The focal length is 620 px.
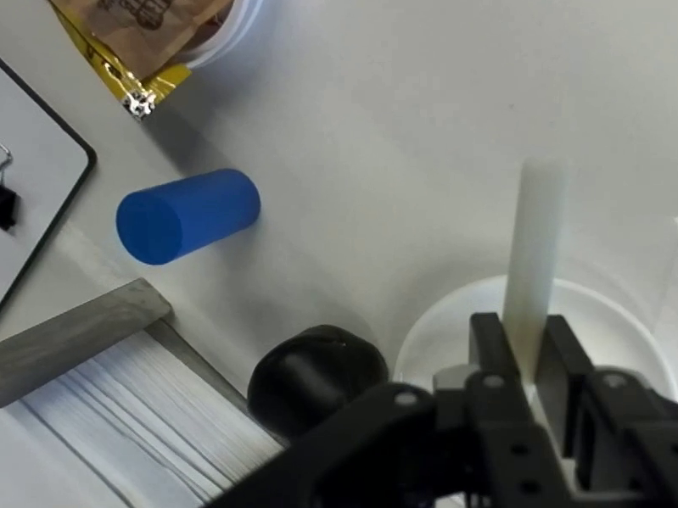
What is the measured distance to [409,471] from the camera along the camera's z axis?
4.58 inches

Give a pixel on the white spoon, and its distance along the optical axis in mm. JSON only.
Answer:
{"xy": [537, 231], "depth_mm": 161}

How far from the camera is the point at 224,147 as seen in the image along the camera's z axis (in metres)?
0.303

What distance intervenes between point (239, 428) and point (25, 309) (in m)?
0.154

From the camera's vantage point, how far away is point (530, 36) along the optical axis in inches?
9.32

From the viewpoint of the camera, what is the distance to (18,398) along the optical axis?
0.842ft

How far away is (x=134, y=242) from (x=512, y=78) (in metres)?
0.164

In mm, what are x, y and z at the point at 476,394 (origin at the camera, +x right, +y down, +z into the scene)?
(27, 28, 120)

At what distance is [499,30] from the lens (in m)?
0.241

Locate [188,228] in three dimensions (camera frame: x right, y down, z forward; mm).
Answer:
(-58, -10, 255)

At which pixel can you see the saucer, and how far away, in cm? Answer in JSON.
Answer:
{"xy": [618, 328], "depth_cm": 23.9}

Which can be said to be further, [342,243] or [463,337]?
[342,243]

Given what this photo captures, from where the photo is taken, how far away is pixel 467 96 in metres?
0.252

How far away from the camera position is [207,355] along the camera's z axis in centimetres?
34.4

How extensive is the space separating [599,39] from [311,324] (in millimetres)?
181

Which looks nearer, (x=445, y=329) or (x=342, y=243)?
(x=445, y=329)

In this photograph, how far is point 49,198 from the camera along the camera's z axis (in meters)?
0.349

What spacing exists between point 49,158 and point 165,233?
126 mm

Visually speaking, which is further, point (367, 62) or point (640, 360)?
point (367, 62)
